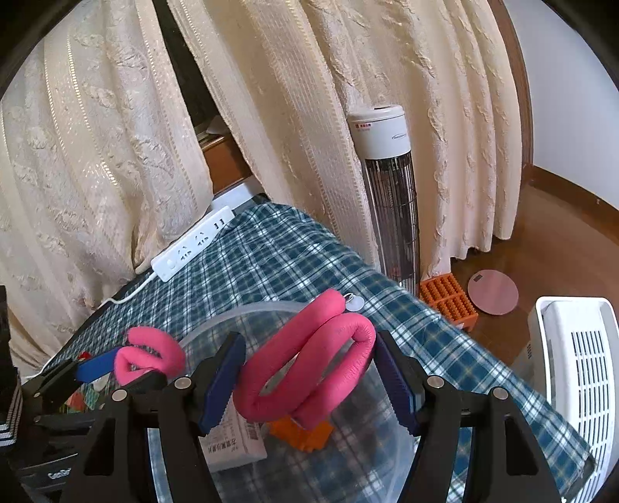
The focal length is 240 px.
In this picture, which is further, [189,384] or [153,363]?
[153,363]

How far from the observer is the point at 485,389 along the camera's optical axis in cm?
11.3

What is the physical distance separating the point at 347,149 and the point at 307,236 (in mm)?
188

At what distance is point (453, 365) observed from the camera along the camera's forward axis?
136 mm

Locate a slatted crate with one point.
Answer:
[580, 375]

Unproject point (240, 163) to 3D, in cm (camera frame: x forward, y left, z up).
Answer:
(47.2, 15.6, 24.0)

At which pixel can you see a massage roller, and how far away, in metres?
(451, 301), 0.823 metres

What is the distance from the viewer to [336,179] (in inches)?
16.79

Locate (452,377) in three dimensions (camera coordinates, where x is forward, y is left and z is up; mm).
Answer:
(131, -97, -72)

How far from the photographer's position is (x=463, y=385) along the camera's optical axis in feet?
0.405

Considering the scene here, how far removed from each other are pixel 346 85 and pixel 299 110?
0.149m

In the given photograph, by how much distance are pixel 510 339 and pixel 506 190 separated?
2.213 feet

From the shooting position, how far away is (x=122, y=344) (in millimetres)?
293

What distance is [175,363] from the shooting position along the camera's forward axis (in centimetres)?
12.7

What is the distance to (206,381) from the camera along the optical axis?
74 mm

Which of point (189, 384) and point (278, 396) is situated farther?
point (278, 396)

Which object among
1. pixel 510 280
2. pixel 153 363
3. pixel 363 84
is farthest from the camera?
pixel 510 280

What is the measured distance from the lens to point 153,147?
26.3 centimetres

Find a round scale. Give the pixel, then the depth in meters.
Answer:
[493,292], 0.878 meters

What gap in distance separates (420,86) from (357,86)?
0.205 meters
